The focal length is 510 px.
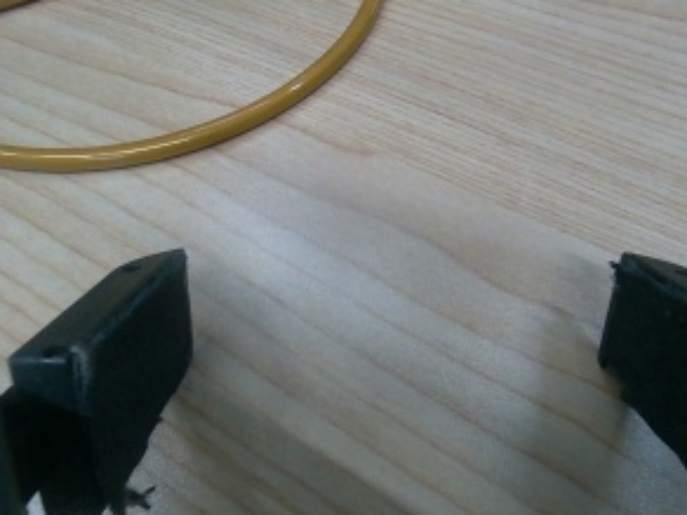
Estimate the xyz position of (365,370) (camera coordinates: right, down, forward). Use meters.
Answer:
(0.006, 0.029, 0.131)

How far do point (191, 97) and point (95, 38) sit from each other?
2.04 inches

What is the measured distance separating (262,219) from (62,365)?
0.092 meters

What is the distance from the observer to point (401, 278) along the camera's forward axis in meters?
0.142

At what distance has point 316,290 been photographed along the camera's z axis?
0.141 metres

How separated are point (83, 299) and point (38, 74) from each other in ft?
0.476

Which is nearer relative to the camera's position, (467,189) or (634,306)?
(634,306)

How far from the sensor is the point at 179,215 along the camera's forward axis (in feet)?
0.507

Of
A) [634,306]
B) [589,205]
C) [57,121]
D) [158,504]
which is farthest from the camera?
[57,121]

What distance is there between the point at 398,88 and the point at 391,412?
0.109 m

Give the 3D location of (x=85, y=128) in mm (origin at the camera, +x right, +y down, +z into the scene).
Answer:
(-87, -44, 172)

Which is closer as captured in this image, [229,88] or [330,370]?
[330,370]

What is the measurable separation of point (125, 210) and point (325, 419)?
88 millimetres

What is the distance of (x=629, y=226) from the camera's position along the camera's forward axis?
5.80 inches

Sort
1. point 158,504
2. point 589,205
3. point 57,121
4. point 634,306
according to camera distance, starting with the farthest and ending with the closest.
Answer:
point 57,121
point 589,205
point 158,504
point 634,306

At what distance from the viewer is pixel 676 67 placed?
0.576ft

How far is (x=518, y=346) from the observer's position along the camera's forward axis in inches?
5.21

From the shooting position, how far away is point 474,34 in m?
0.186

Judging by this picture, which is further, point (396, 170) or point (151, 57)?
point (151, 57)

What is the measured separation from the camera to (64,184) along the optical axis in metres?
0.162

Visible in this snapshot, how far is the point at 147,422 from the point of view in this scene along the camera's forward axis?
0.269 ft

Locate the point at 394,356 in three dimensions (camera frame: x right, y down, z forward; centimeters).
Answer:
(1.3, 2.6, 13.2)

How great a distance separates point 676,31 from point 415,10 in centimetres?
9.5
